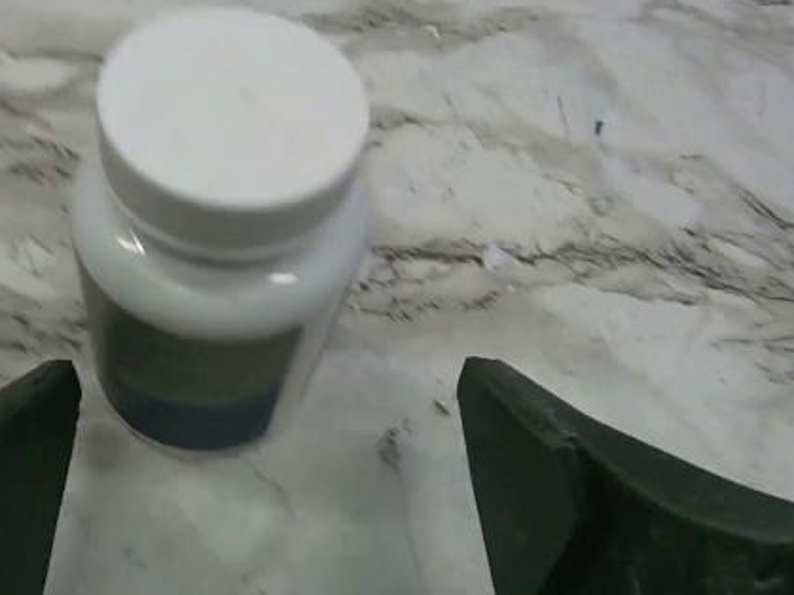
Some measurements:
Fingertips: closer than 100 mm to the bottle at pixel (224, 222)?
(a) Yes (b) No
a
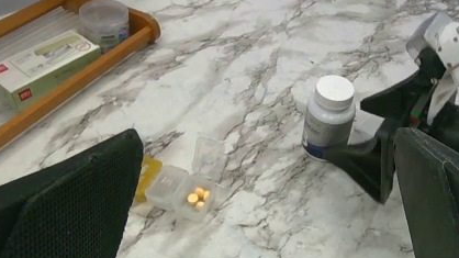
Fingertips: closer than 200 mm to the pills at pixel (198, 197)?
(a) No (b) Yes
a
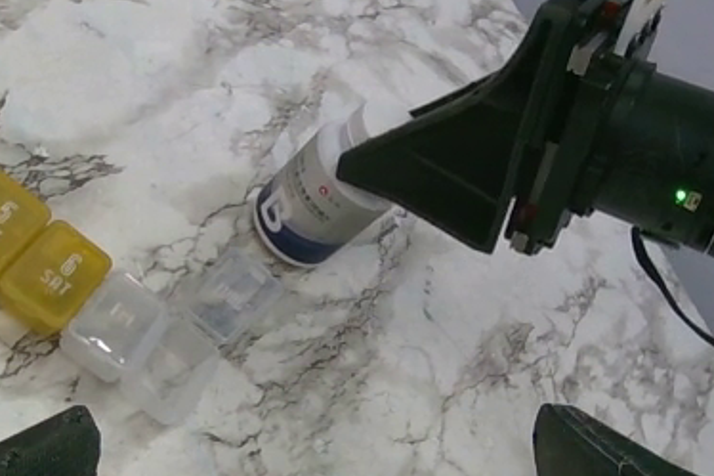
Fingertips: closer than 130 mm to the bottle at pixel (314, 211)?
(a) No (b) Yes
a
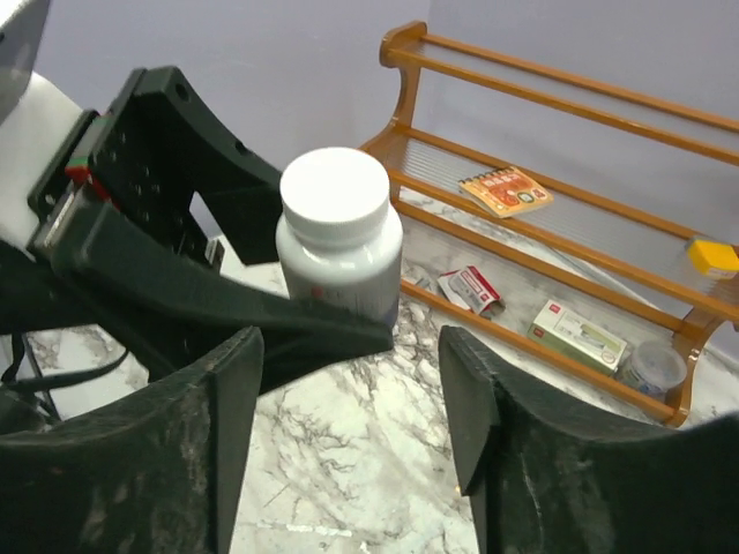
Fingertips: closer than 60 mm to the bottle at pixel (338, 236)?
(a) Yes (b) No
a
